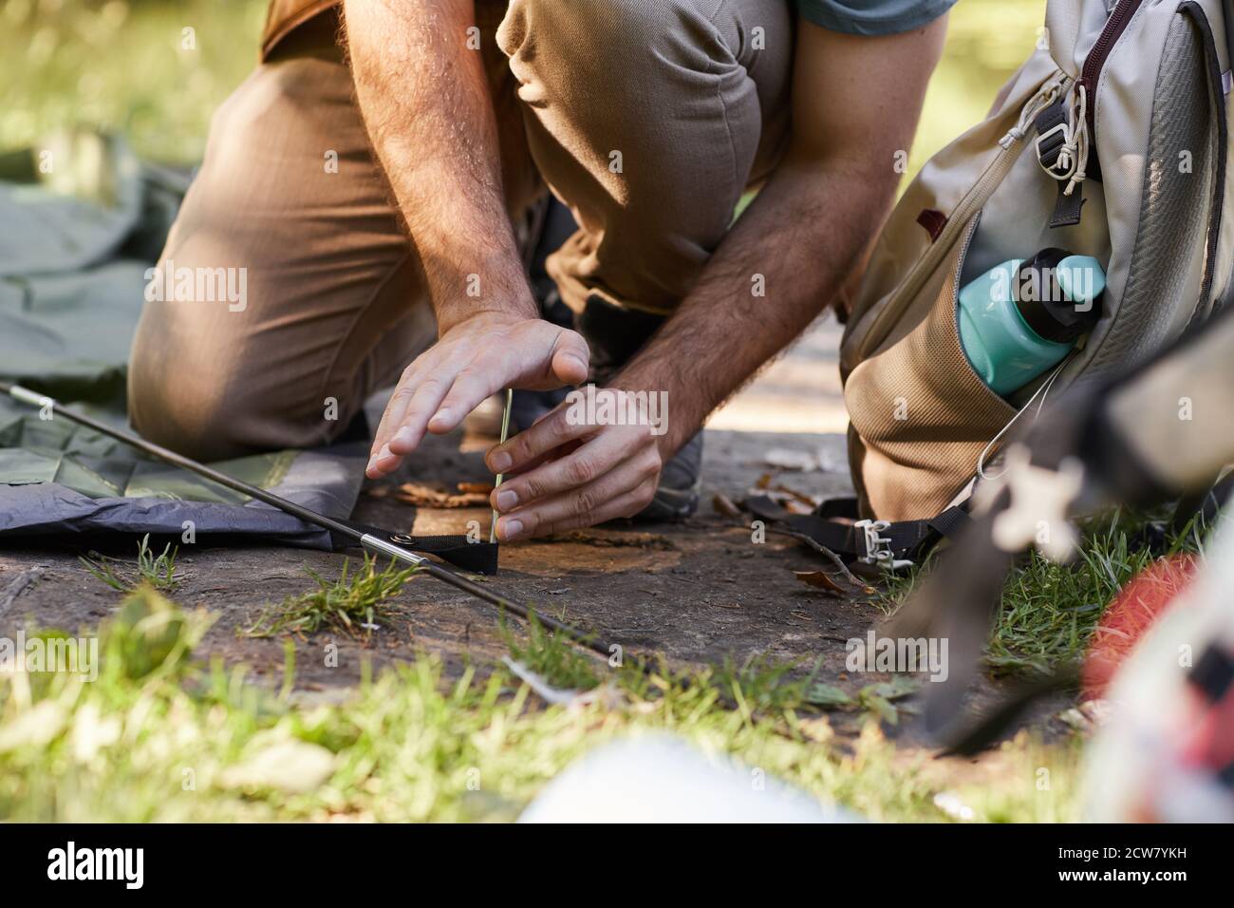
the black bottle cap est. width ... 0.06 m
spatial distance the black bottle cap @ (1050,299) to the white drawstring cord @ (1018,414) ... 0.10 m
